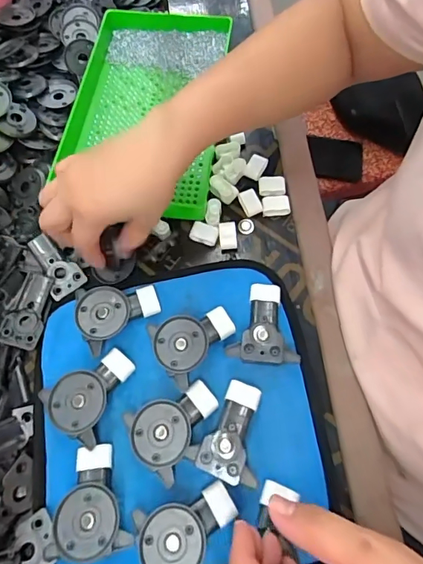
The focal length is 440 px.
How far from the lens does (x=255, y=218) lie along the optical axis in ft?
1.371

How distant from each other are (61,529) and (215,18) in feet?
1.576

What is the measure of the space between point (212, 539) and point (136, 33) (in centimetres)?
48.2

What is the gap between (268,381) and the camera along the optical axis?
1.199 ft

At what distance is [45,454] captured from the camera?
359 millimetres

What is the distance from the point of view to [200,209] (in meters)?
0.413

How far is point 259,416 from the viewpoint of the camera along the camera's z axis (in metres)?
0.361

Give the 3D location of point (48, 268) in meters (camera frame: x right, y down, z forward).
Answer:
(-0.145, -0.016, 0.403)

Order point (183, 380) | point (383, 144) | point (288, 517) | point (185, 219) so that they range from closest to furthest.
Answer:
point (288, 517), point (183, 380), point (185, 219), point (383, 144)

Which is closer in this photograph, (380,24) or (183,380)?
(380,24)

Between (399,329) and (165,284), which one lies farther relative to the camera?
(165,284)

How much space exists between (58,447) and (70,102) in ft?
1.065

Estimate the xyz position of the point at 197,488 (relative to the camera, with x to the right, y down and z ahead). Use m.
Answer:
(-0.009, 0.142, 0.352)

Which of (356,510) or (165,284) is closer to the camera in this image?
(356,510)

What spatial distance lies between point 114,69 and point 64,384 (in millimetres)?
333

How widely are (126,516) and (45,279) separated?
0.623 ft

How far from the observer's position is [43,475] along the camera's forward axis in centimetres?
35.6

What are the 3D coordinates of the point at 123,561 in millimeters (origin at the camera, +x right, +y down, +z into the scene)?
(-58, 181, 341)

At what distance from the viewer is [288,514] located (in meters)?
0.266

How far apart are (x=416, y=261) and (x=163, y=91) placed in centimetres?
32.1

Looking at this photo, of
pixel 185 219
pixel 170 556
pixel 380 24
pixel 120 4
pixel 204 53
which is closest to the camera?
pixel 380 24

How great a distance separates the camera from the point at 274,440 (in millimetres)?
355

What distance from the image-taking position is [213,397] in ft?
1.208
